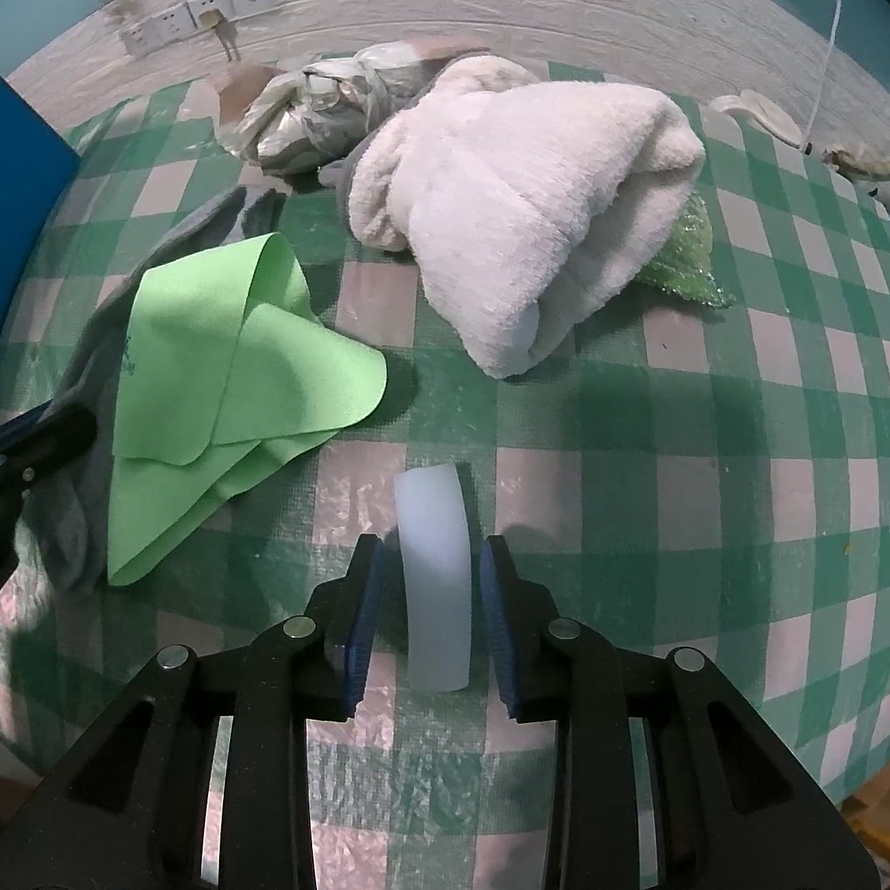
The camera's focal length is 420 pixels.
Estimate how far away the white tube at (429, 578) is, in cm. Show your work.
Actual size ≈ 2.0 cm
Endpoints: (404, 580), (470, 576)
Size in the image = √((470 - 404)² + (580 - 576)²) = 66 px
Distance = focal length · actual size / size in the image = 420 · 2.0 / 66 = 12.7 cm
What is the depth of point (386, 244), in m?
0.133
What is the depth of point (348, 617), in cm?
8.2
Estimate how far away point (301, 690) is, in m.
0.064
